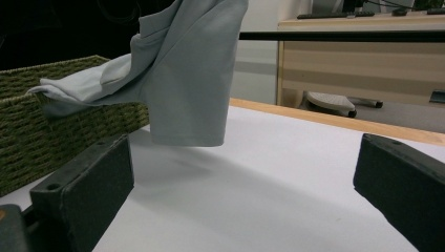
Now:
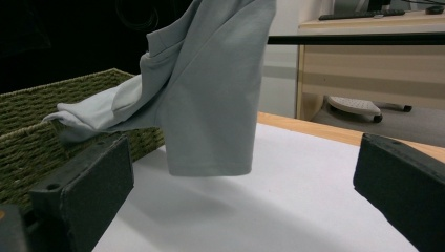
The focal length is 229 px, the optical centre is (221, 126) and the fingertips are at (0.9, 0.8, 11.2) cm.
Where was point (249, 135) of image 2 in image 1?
[223, 111]
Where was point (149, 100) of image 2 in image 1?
[136, 77]
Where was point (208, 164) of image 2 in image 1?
[187, 135]
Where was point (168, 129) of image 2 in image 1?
[152, 103]
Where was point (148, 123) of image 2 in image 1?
[133, 98]
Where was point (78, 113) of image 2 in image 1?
[63, 87]
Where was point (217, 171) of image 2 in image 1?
[195, 142]
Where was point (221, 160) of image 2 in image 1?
[199, 132]
